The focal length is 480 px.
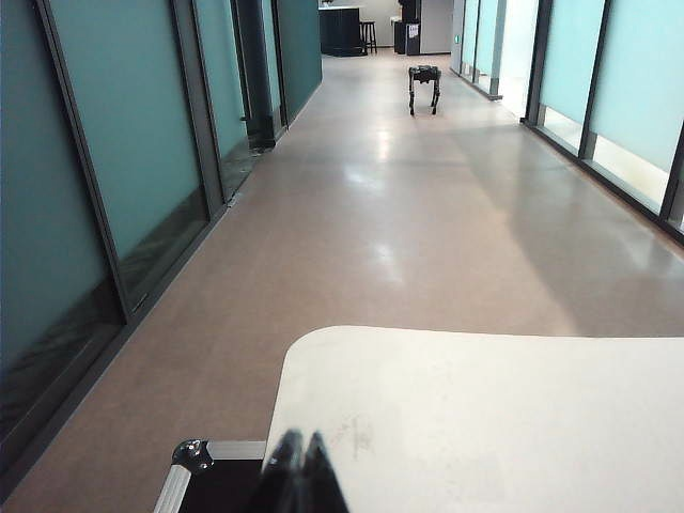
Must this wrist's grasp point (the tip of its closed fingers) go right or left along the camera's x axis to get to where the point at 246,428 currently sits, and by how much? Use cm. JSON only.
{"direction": "left", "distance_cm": 26.1}

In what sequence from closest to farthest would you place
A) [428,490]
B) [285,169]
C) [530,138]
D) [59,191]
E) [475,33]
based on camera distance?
[428,490]
[59,191]
[285,169]
[530,138]
[475,33]

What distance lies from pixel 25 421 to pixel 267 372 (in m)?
0.614

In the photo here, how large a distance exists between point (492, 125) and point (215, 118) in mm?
2344

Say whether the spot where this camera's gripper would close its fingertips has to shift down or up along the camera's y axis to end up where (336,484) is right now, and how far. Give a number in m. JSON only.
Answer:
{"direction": "down", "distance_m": 0.098}

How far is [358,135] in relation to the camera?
147.96 inches

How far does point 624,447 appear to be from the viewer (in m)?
0.315

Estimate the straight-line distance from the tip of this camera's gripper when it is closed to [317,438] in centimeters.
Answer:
24.6

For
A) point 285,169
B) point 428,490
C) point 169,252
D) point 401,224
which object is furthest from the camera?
point 285,169

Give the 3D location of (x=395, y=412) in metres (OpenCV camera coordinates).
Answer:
(0.032, 0.109, 0.345)

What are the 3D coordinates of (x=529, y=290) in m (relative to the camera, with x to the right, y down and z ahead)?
(0.665, 0.119, 1.813)

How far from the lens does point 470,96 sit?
479.9cm

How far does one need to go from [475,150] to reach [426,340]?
125.25 inches

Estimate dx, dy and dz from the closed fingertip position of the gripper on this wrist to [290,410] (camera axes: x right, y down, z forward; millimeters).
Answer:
(-34, 72, 254)

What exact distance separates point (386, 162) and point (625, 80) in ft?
4.544

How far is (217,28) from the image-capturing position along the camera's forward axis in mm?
2551

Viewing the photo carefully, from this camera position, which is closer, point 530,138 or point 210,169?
point 210,169

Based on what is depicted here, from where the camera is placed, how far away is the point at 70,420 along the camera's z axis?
51.06 inches

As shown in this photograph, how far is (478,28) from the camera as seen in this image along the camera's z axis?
4.765m

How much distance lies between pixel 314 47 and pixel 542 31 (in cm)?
214.5

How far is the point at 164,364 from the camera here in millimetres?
1484

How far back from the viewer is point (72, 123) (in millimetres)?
1380

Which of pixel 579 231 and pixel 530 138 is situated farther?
pixel 530 138

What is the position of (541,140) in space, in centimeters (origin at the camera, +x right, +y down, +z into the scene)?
(138.2, -85.4, 353.9)

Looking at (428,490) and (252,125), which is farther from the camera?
(252,125)

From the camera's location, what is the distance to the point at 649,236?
2180 millimetres

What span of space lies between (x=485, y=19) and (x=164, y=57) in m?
3.550
